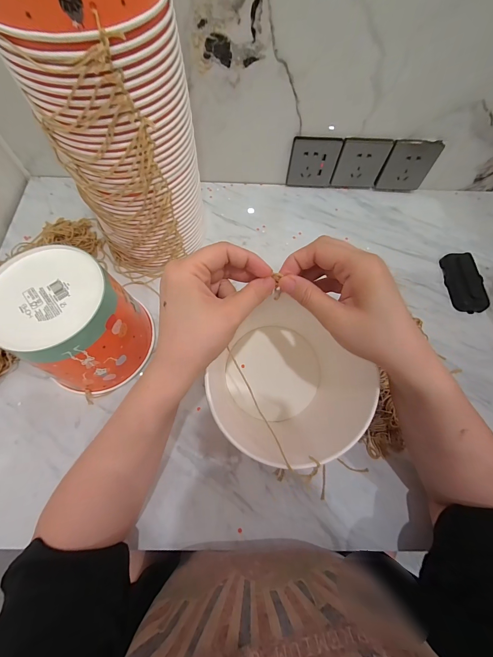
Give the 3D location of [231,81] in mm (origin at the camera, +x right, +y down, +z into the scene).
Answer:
(-21, -358, 410)

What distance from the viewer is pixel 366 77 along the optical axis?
407mm

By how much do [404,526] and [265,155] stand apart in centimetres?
60.5

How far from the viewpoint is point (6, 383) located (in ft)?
1.285

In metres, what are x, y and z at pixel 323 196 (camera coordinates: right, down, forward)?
(0.152, -0.259, 0.556)

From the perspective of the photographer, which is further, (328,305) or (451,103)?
(451,103)

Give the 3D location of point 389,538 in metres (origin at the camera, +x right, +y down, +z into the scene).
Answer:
(0.174, 0.256, 0.338)

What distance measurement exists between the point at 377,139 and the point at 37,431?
27.27 inches

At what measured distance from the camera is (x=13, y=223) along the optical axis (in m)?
0.502

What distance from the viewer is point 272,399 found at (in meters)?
0.383

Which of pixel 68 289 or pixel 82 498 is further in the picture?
pixel 68 289

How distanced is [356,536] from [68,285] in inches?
17.86

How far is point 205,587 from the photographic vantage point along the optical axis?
9.95 inches

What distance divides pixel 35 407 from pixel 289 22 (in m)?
0.602

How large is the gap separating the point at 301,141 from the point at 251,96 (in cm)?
10.9

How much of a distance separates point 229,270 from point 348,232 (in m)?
0.365

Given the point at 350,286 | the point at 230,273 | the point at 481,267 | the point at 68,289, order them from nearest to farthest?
the point at 350,286 → the point at 230,273 → the point at 68,289 → the point at 481,267

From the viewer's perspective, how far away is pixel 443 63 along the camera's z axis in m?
0.393

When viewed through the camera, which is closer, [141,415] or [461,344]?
[141,415]

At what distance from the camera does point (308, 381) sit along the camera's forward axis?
38.7 cm

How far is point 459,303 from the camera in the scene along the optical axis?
0.460 metres

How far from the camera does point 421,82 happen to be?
41.0 cm

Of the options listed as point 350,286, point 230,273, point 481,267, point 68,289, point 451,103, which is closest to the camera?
point 350,286
